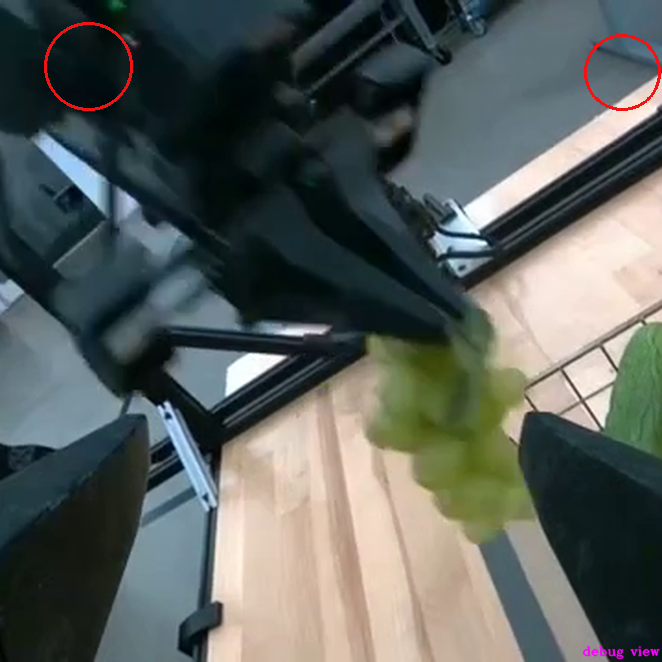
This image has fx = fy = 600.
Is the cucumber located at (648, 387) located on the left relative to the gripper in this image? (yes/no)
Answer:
no
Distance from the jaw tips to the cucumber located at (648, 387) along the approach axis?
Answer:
21.6 cm
